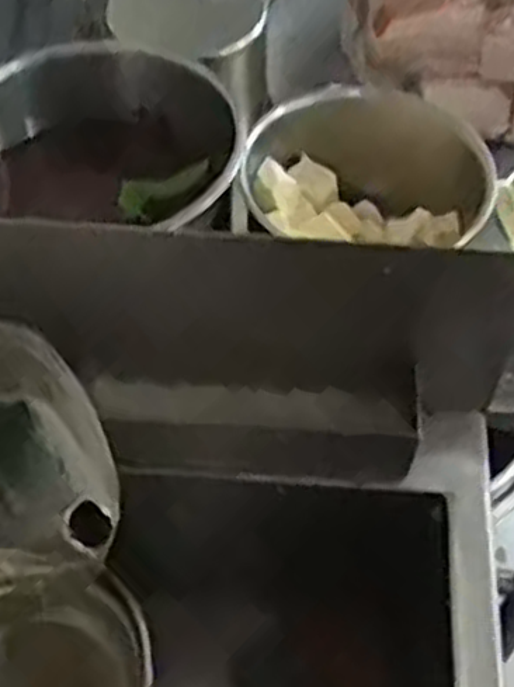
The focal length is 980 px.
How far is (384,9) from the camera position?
78.3 centimetres

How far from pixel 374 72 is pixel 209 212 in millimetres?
276

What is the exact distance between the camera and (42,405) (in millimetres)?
562

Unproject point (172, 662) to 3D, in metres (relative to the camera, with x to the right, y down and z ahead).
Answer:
(-0.067, 0.253, 0.755)

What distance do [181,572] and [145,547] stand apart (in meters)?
0.035

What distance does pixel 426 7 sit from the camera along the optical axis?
758 millimetres

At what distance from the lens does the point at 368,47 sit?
2.622 feet

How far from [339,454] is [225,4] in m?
0.372

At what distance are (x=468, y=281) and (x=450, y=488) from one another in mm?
141

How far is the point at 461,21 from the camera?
752 millimetres

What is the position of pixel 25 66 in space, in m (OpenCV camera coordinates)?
(-0.146, -0.173, 0.630)

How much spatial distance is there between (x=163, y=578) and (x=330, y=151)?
1.295ft

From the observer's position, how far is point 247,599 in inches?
29.45

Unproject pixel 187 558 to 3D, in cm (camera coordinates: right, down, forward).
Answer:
(-5.4, 16.7, 74.9)

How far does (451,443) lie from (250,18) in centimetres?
36.4

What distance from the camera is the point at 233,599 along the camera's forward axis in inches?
29.48

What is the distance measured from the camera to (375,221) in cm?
69.6

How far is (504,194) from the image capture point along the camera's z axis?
2.174 feet
